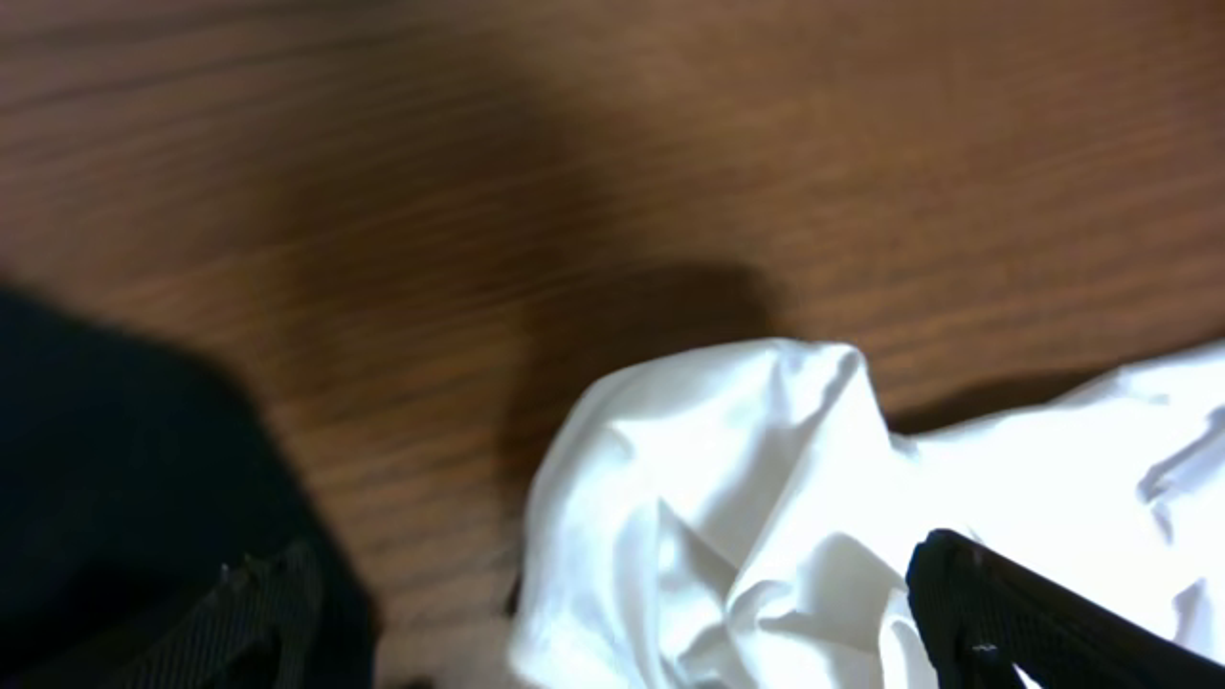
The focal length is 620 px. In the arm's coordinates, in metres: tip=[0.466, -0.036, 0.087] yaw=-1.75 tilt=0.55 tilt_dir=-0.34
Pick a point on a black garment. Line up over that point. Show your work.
Black garment: at (150, 494)
Going straight down, the gripper lands at: (587, 497)
Gap right in the picture ≈ -0.118 m
Gap up in the picture ≈ -0.002 m
Picture right, in the arm's axes = (cos(yaw), sin(yaw)) = (cos(-1.75), sin(-1.75)) = (-0.178, -0.984)
Picture up, in the arm's axes = (-sin(yaw), cos(yaw)) = (0.984, -0.178)
Move = gap right × picture right + gap up × picture up = -0.118 × (-0.178, -0.984) + (-0.002) × (0.984, -0.178) = (0.019, 0.116) m
Goal = tip + move = (0.466, -0.036) + (0.019, 0.116) = (0.485, 0.080) m
Length of the move = √(0.019² + 0.116²) = 0.118 m
Lined up already (within 0.02 m)? 0.118 ≥ 0.02, so no
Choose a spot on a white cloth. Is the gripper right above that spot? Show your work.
White cloth: at (737, 506)
Going straight down, the gripper lands at: (587, 497)
Gap right in the picture ≈ 0.042 m
Gap up in the picture ≈ -0.004 m
Picture right, in the arm's axes = (cos(yaw), sin(yaw)) = (cos(-1.75), sin(-1.75)) = (-0.178, -0.984)
Picture up, in the arm's axes = (-sin(yaw), cos(yaw)) = (0.984, -0.178)
Move = gap right × picture right + gap up × picture up = 0.042 × (-0.178, -0.984) + (-0.004) × (0.984, -0.178) = (-0.011, -0.041) m
Goal = tip + move = (0.466, -0.036) + (-0.011, -0.041) = (0.455, -0.077) m
Length of the move = √((-0.011)² + (-0.041)²) = 0.042 m
Lined up (within 0.02 m)? 0.042 ≥ 0.02, so no
